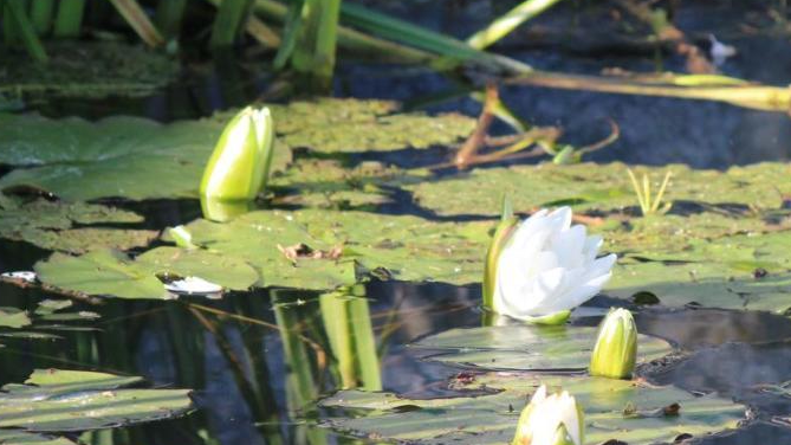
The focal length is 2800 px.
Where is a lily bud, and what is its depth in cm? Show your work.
Pixel: (239, 159)
Edge pixels: (220, 200), (265, 108)
Size in the image = sqrt((265 - 220)^2 + (200 - 108)^2) = 102 px
Physical size: about 6.1 cm
Depth = focal length * physical size / size in the image = 2800 * 6.1 / 102 = 167.5 cm
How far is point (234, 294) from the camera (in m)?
1.508
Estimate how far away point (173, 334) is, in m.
1.433
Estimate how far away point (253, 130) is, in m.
1.636
